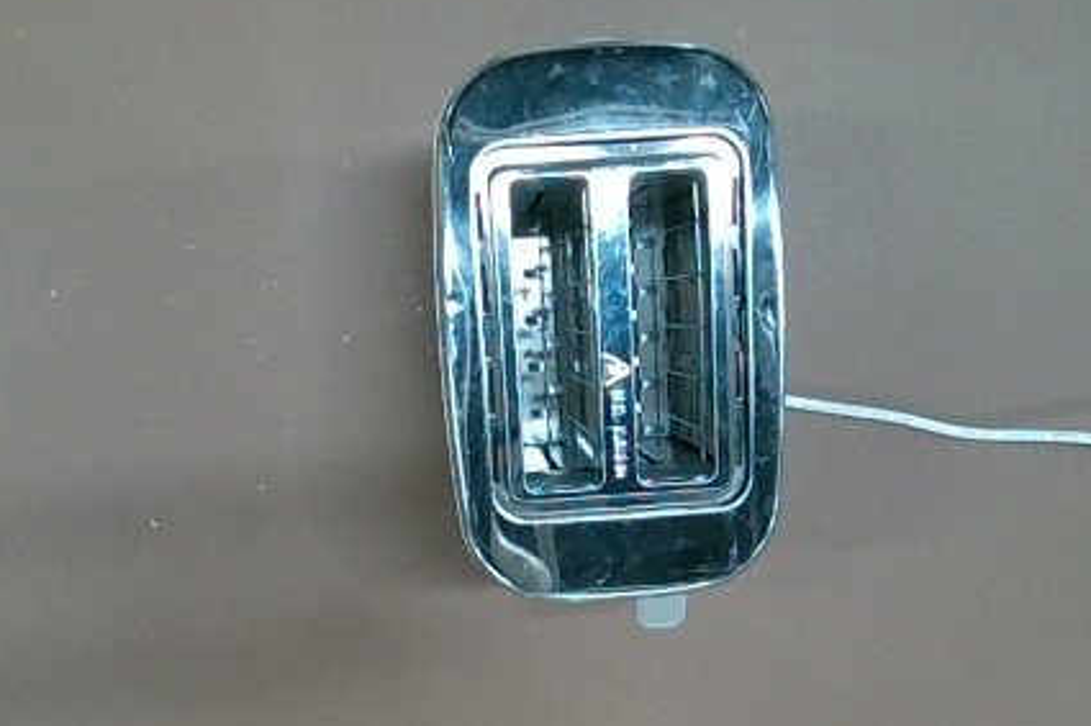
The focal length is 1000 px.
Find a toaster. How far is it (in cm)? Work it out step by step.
Location: (609, 316)
Opposite edges: (602, 44), (617, 595)
Size in pixels = √((617 - 602)² + (595 - 44)²) = 551 px
Actual size ≈ 24.5 cm
Depth = focal length × actual size / size in pixels = 1000 × 24.5 / 551 = 44.5 cm
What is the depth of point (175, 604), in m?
0.65
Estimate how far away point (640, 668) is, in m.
0.66
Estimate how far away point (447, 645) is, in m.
0.66
